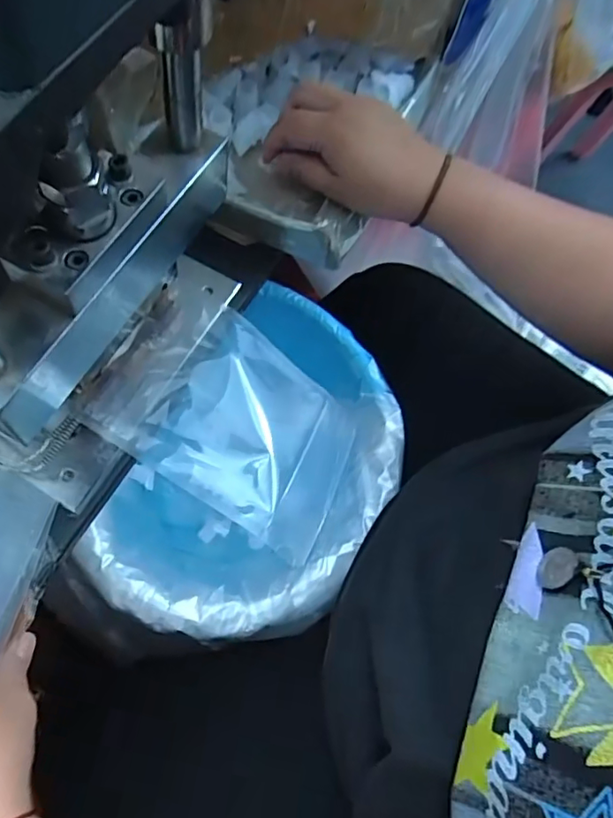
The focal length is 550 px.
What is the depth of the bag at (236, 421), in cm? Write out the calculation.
Edges: (119, 363), (328, 512)
Actual size ≈ 17.5 cm
Size in pixels = √((328 - 119)² + (512 - 363)²) = 257 px
Distance from the camera = focal length × actual size / size in pixels = 550 × 17.5 / 257 = 37.5 cm
